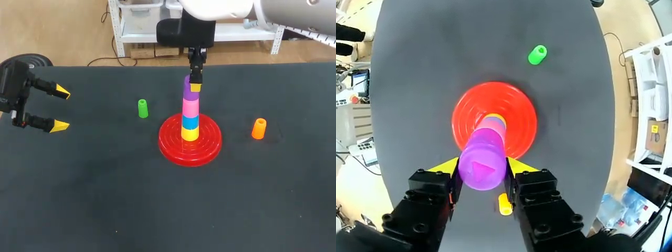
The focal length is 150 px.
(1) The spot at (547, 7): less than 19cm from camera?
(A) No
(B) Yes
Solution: A
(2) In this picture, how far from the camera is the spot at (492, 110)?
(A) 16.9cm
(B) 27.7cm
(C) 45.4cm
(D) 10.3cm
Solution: B
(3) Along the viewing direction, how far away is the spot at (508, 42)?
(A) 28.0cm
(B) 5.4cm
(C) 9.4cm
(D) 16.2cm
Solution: A
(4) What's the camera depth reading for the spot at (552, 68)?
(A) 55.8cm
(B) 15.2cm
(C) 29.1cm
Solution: C
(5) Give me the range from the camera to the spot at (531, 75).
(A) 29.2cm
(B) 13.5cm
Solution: A
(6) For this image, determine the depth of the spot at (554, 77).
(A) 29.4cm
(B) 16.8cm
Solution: A
